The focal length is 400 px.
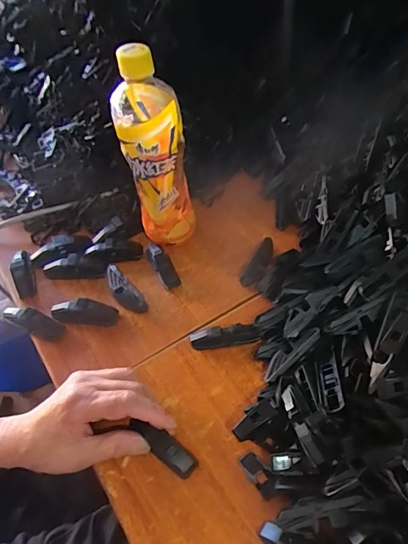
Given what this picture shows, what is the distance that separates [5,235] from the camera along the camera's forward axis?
0.565 m

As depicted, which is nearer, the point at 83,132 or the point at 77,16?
the point at 83,132

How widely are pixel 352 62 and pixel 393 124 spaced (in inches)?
5.48

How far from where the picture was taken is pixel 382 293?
0.368m

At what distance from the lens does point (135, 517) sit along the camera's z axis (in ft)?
1.084

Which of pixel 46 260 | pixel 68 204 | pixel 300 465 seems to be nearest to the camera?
pixel 300 465

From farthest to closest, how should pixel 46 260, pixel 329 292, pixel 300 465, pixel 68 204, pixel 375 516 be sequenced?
pixel 68 204 → pixel 46 260 → pixel 329 292 → pixel 300 465 → pixel 375 516

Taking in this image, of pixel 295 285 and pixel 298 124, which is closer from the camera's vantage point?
pixel 295 285

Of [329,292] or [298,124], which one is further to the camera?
[298,124]

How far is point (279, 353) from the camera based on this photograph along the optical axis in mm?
389

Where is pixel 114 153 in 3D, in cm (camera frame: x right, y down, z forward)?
(-11.6, -15.6, 57.3)

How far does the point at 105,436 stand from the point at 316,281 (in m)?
0.256

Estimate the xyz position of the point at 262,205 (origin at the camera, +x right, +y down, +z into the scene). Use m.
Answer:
(0.084, -0.092, 0.576)

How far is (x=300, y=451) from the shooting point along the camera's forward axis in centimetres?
32.6

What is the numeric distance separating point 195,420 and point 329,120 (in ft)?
1.492

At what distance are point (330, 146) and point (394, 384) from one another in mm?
357

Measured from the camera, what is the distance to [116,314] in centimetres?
45.7

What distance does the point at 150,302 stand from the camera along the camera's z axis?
47.5 centimetres

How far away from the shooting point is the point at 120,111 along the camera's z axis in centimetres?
44.3

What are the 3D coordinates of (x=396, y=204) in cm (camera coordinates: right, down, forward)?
(20.8, -7.2, 42.3)

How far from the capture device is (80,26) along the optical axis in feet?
2.285

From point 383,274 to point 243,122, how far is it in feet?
1.274

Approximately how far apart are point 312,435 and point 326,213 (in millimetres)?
285
